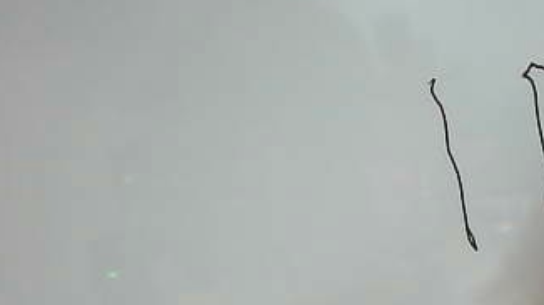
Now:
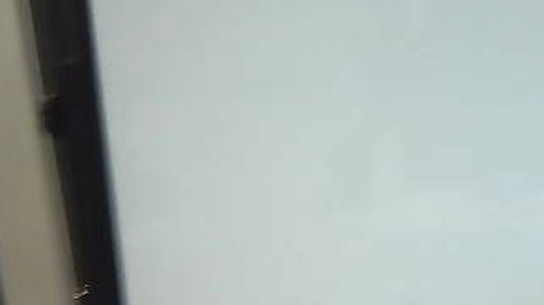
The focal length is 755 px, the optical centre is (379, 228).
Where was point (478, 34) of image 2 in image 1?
[296, 202]
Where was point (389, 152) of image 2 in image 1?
out of view
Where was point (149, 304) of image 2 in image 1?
out of view
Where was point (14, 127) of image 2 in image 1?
out of view
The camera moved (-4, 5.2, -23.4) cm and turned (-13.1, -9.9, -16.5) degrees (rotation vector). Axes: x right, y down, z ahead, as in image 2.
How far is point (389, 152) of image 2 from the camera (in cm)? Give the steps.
In image 1: out of view, so can't triangulate
Depth ≈ 78.0 cm
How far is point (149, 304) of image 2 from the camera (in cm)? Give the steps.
In image 1: out of view, so can't triangulate
Depth ≈ 83.8 cm
